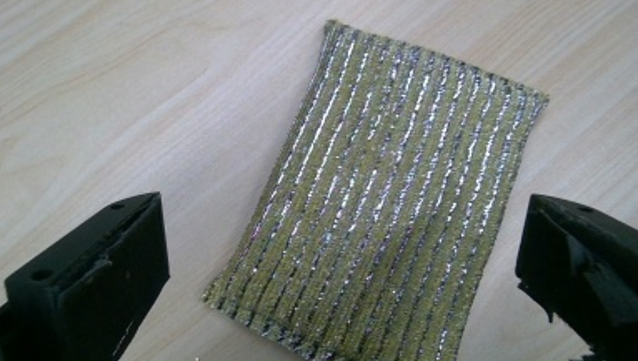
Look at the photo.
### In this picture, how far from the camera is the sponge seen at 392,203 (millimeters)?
146 millimeters

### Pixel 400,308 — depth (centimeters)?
13.9 centimeters

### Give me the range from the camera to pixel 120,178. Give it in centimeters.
15.1 centimeters

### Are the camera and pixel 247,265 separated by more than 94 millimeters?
yes

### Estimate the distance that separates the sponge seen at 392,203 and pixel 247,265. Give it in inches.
2.5 inches

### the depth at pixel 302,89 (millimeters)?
157 millimeters

